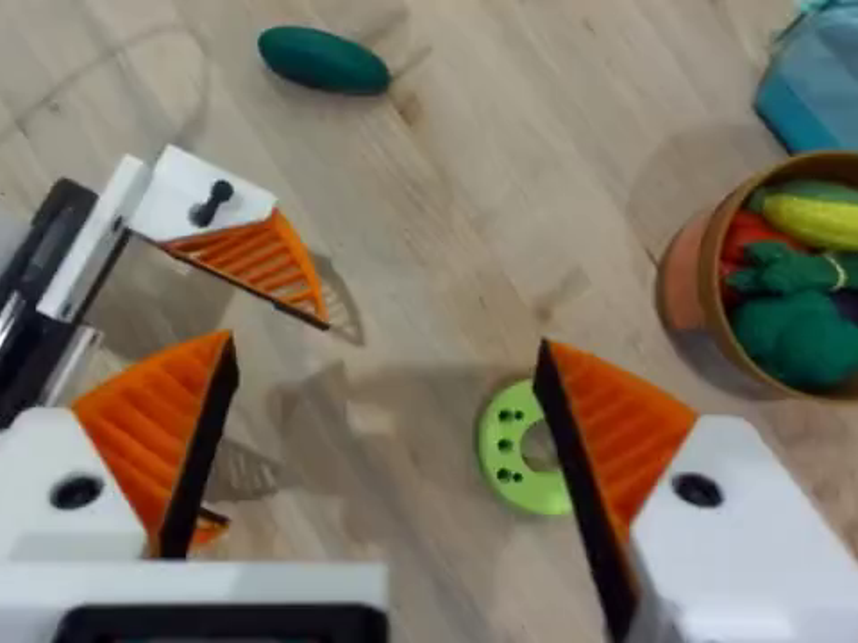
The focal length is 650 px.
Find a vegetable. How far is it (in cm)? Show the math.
Location: (322, 59)
Opposite edges: (258, 42), (392, 81)
Span in the image = √((392 - 258)² + (81 - 42)²) = 140 px
Actual span ≈ 9.2 cm
Distance from the camera = focal length × actual span / span in the image = 650 × 9.2 / 140 = 42.7 cm
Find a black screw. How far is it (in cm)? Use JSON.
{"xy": [215, 199], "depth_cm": 27.0}
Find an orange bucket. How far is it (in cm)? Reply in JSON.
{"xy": [774, 295], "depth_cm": 37.1}
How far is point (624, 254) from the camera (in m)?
0.45
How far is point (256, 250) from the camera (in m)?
0.28
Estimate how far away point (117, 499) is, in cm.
11.4
